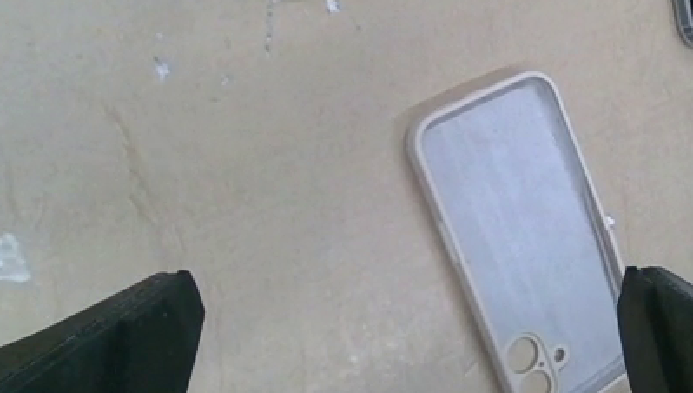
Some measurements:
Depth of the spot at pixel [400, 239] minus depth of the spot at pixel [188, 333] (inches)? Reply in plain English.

The depth gap between the spot at pixel [188, 333] and the farther spot at pixel [400, 239] is 7in.

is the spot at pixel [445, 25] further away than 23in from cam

no

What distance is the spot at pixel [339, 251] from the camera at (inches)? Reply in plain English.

The z-distance from the camera to the spot at pixel [339, 251] is 12in.

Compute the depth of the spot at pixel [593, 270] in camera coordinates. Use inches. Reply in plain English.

The camera's distance to the spot at pixel [593, 270] comes out to 14in.

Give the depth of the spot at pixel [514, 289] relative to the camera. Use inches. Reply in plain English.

From where the picture was taken, the spot at pixel [514, 289] is about 13in away.

